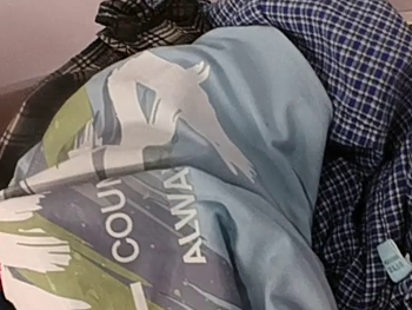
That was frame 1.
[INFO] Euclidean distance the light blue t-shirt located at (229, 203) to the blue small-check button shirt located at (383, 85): 8.9 cm
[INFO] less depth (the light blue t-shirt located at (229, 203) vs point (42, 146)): the light blue t-shirt located at (229, 203)
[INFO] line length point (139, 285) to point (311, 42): 14.5 cm
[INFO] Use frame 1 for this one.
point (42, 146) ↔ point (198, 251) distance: 15.0 cm
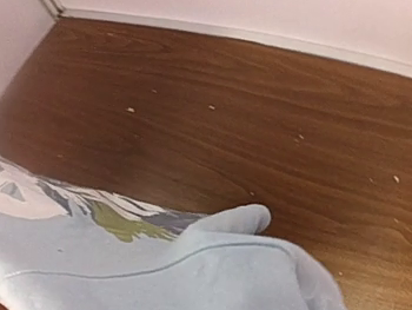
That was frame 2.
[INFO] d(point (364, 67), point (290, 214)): 24.8 cm
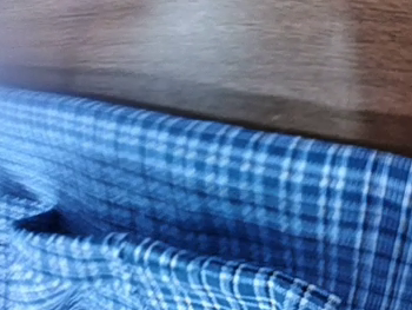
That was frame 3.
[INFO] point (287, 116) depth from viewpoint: 9.6 cm
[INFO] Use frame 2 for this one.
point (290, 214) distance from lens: 47.1 cm
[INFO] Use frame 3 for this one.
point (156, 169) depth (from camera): 11.6 cm
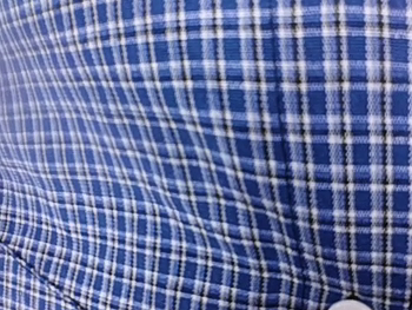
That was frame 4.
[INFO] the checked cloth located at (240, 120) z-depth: 8.4 cm
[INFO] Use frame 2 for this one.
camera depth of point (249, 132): 54.6 cm
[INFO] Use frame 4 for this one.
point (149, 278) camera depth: 11.1 cm
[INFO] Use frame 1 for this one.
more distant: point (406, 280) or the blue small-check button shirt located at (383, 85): the blue small-check button shirt located at (383, 85)
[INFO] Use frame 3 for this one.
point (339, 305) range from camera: 9.7 cm
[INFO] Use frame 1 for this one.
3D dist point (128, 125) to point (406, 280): 15.5 cm
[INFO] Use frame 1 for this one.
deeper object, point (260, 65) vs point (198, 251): point (260, 65)
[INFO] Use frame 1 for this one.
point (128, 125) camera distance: 21.0 cm
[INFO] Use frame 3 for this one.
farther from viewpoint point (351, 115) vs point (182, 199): point (182, 199)
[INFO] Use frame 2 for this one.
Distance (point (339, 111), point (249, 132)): 12.8 cm
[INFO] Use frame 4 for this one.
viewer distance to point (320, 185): 8.1 cm
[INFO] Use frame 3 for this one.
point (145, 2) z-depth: 10.8 cm
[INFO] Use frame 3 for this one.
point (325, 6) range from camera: 8.3 cm
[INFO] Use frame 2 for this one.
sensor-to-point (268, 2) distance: 58.0 cm
